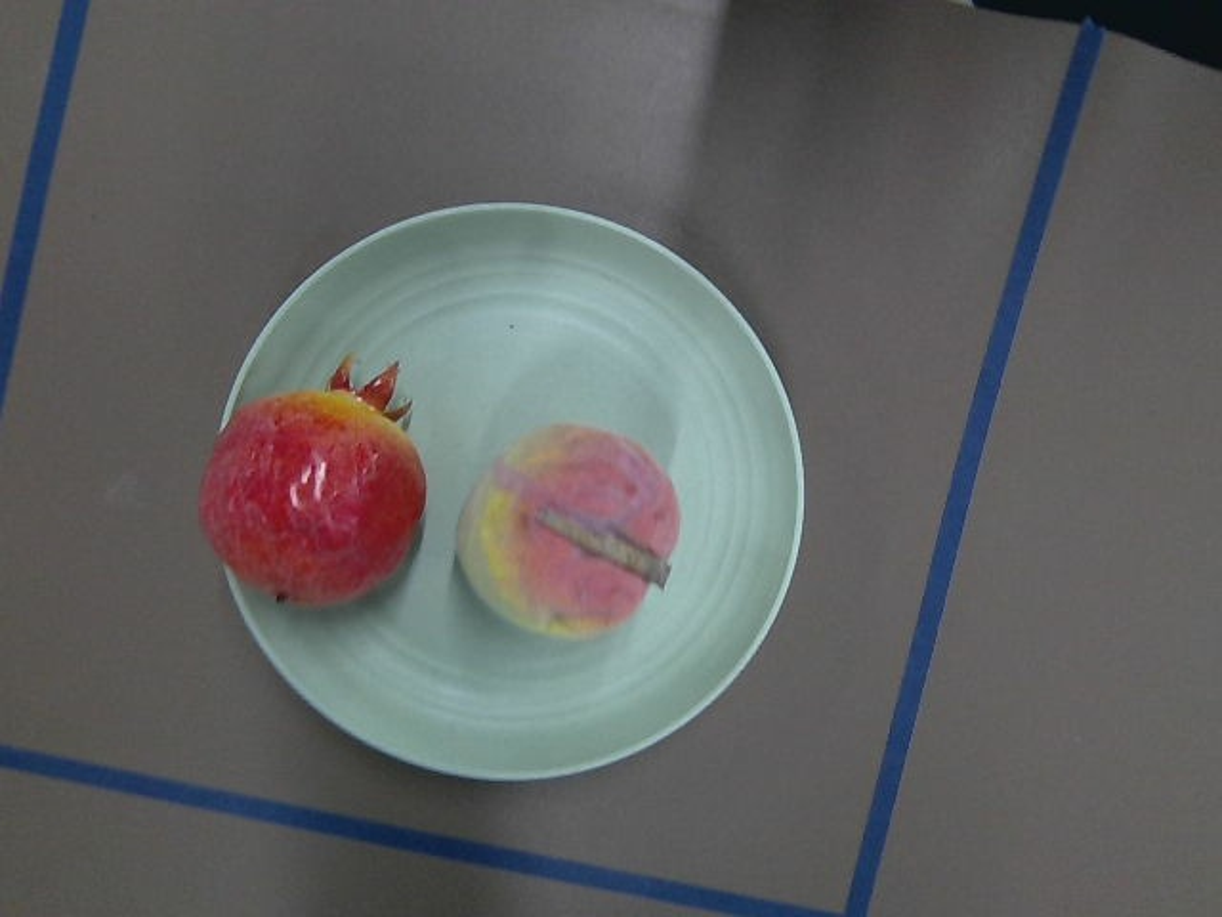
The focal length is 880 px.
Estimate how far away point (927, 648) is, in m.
0.383
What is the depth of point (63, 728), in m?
0.372
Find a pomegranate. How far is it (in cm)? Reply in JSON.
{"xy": [312, 495], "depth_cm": 29.6}
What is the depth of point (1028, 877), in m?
0.390
